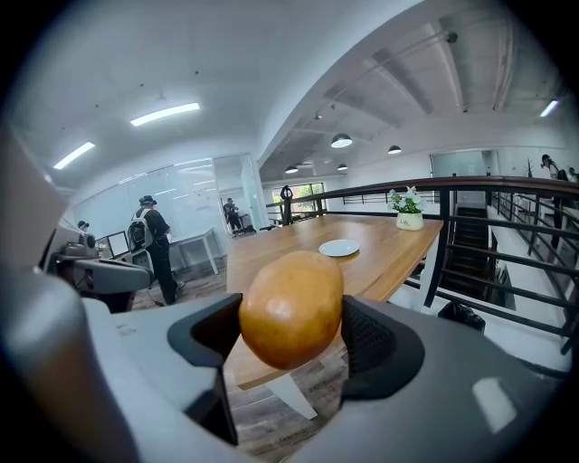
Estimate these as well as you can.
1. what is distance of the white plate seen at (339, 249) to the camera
0.501 meters
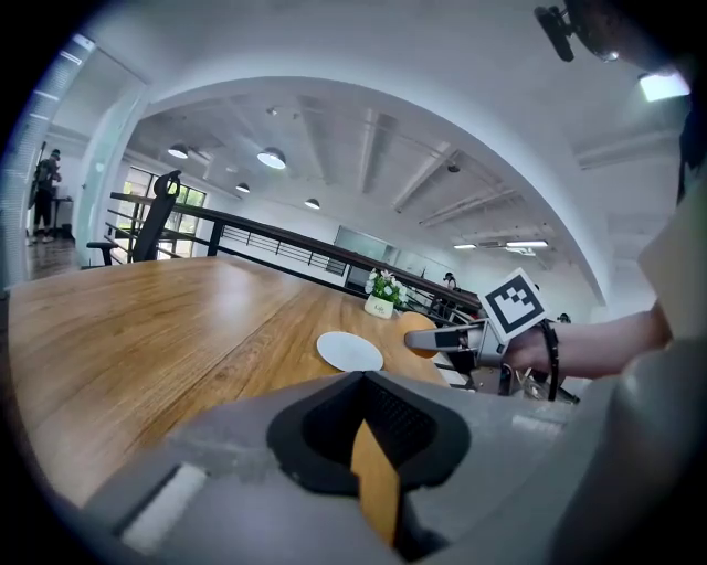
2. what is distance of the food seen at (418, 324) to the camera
0.265 meters
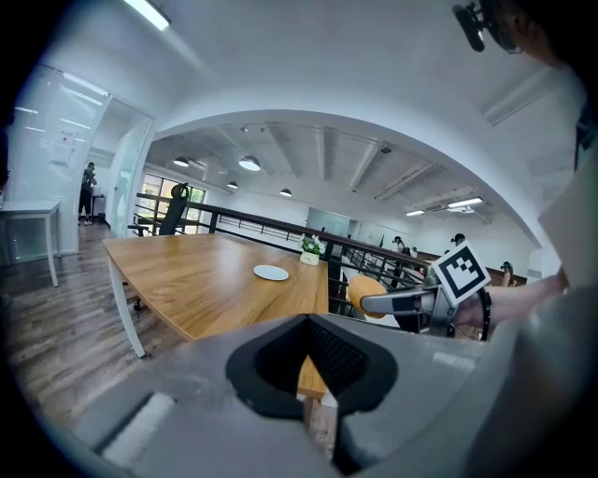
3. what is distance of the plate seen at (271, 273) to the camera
0.597 meters
